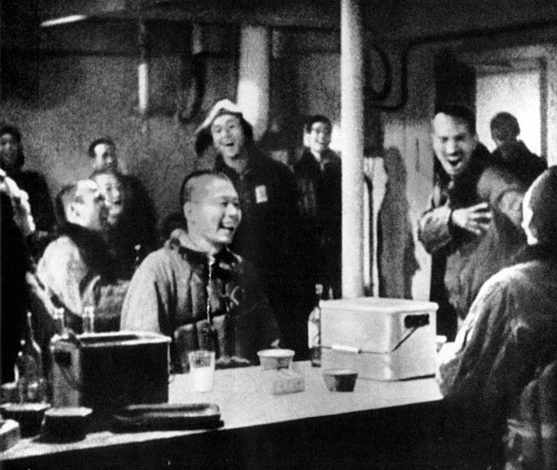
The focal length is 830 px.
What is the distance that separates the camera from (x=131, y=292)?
3.46m

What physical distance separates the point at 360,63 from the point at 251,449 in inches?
75.3

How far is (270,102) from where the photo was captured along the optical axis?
377 cm

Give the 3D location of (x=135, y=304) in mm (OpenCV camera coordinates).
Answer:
(-595, 290, 3469)

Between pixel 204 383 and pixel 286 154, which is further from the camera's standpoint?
pixel 286 154

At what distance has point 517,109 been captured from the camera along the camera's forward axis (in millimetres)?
3580

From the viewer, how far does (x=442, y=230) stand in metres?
3.81

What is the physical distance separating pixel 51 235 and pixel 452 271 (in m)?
1.76

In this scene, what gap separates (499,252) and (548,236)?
22 cm

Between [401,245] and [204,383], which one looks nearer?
[204,383]

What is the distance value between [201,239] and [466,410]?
1.34m

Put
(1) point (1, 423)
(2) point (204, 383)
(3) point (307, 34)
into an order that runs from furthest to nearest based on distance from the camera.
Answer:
1. (3) point (307, 34)
2. (2) point (204, 383)
3. (1) point (1, 423)

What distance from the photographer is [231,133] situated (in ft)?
12.1

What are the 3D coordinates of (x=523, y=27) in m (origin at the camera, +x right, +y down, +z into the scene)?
(1.04, -0.88, 3.55)

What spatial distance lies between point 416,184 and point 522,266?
625mm

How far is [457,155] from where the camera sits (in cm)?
375

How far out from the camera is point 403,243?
3943mm

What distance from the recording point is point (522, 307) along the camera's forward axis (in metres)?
3.50

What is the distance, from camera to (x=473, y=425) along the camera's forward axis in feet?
11.5

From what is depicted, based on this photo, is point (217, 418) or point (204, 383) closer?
point (217, 418)

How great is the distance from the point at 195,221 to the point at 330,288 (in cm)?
76

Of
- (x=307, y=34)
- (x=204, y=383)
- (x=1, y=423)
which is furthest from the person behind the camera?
(x=307, y=34)

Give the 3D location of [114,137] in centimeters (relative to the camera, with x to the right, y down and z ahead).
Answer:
(-67, -40, 339)
